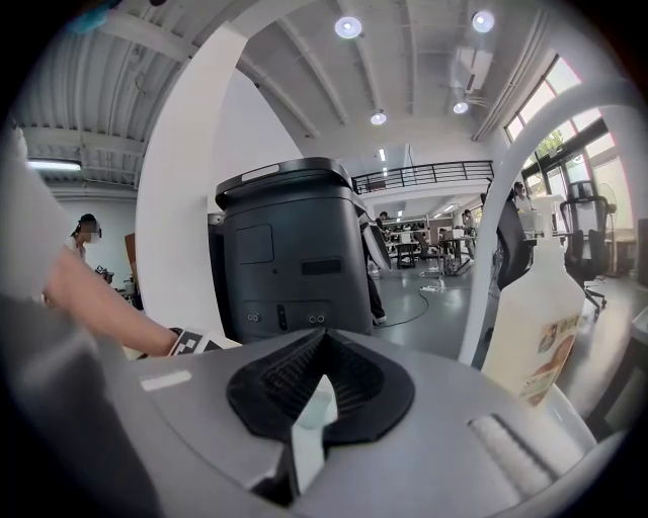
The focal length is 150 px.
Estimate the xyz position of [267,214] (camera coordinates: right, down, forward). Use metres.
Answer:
(-0.191, -0.129, 0.467)

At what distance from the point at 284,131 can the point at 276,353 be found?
337.1 centimetres

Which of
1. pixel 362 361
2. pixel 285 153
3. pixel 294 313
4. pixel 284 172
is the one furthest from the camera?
pixel 285 153

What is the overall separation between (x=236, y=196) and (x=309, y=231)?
0.983ft

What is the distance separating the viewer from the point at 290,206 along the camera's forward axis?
0.458 meters

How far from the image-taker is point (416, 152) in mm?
4598

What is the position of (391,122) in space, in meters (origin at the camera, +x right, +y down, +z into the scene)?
(2.196, -4.498, 3.995)

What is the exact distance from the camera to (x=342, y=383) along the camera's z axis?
8.5 centimetres

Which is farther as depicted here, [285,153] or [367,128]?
[367,128]

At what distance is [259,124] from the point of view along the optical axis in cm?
172.4

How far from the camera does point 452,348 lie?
84.2 centimetres

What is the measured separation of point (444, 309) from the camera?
1.472 metres

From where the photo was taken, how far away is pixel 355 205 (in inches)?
20.85

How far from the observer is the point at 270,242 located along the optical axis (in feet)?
1.527

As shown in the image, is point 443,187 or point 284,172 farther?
point 443,187

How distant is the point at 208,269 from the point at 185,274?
8.4cm

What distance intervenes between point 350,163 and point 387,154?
148.0 centimetres
